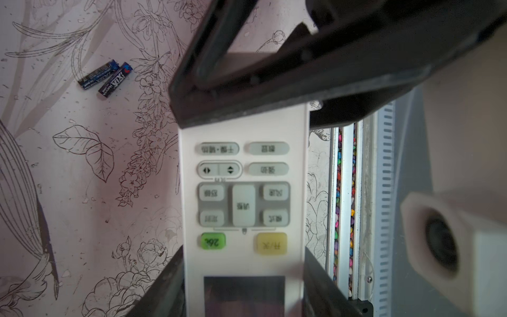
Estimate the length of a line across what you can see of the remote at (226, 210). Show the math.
True span ≈ 5.3 cm
Endpoints: (182, 210), (304, 210)
Span in the image = 304 - 182 = 122 px
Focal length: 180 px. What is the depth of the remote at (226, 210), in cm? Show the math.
Depth = focal length * true span / span in the image = 180 * 5.3 / 122 = 7.8 cm
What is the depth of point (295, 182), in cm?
7.6
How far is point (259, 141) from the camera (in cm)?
7.4
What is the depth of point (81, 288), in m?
0.19
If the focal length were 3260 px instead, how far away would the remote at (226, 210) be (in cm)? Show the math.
Depth = focal length * true span / span in the image = 3260 * 5.3 / 122 = 141.6 cm
